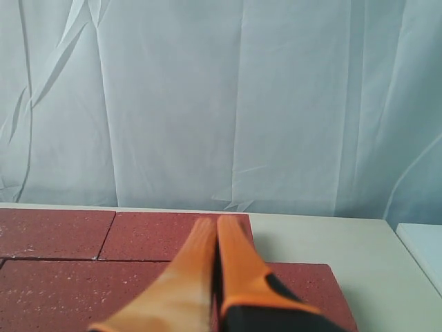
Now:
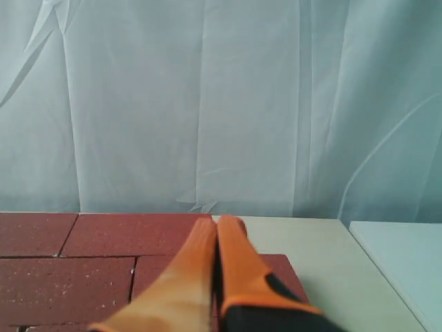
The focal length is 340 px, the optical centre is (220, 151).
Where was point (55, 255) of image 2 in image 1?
[94, 258]
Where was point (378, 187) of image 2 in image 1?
[430, 187]
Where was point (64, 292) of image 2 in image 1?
[103, 299]
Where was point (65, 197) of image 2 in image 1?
[103, 191]
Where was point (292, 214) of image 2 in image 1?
[334, 214]
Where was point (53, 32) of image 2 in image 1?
[86, 25]
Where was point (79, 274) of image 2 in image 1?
[117, 279]
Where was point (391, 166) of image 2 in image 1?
out of view
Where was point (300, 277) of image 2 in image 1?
[344, 286]
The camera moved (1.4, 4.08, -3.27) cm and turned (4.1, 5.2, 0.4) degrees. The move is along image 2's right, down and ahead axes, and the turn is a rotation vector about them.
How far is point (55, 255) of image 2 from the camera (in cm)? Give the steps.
In image 1: (94, 258)
Lens distortion: small
With the camera's turn undone = (94, 258) rotated by (-4.1, -5.2, -0.4) degrees = (55, 291)
Disparity in y = 291 - 255 = 36 px
Pixels from centre = 291 - 151 = 140 px
Depth = (focal length * move down - pixels from centre * move ahead) / disparity = (340 * 4.08 - 140 * (-3.27)) / 36 = (1387.2 - (-457.8)) / 36 = 1845 / 36 = 51.2 cm
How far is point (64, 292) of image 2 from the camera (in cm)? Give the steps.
In image 1: (103, 299)
Lens distortion: small
With the camera's turn undone = (103, 299) rotated by (-4.1, -5.2, -0.4) degrees = (64, 336)
Disparity in y = 336 - 292 = 44 px
Pixels from centre = 336 - 151 = 185 px
Depth = (focal length * move down - pixels from centre * move ahead) / disparity = (340 * 4.08 - 185 * (-3.27)) / 44 = (1387.2 - (-604.95)) / 44 = 1992.15 / 44 = 45.3 cm
